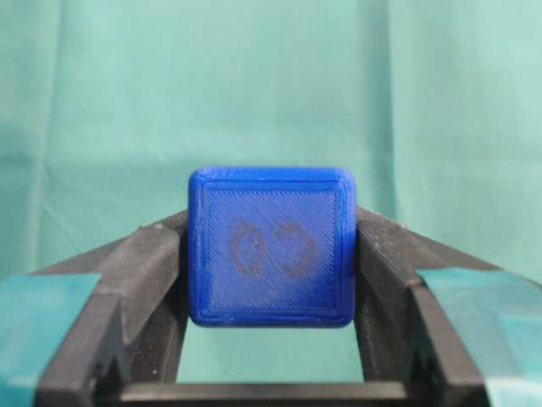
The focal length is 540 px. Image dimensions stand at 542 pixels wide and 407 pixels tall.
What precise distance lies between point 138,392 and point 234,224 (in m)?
0.06

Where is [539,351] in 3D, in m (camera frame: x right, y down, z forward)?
(0.044, 0.024, 0.085)

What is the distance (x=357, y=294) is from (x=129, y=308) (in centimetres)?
6.5

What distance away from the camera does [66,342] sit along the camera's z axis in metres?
0.09

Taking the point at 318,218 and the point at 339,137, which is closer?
the point at 318,218

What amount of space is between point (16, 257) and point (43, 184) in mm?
51

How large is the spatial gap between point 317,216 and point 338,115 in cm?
25.2

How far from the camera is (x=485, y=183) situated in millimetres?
365

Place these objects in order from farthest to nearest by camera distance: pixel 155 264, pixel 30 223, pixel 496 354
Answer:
1. pixel 30 223
2. pixel 155 264
3. pixel 496 354

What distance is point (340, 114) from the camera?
14.71 inches

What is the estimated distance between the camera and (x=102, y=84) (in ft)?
1.24

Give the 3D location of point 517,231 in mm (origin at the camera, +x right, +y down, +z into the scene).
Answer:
(171, 20, 359)

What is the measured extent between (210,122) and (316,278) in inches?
10.08

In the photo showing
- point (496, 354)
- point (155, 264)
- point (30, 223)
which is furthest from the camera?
point (30, 223)

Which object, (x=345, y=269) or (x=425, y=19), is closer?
(x=345, y=269)

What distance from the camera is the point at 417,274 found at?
0.10 meters

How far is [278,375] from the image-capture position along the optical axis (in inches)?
13.49

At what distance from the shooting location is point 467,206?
0.36m

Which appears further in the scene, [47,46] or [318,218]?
[47,46]

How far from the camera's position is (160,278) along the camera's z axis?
0.12 meters

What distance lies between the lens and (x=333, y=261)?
132mm

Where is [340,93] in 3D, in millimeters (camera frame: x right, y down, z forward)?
(55, -75, 376)
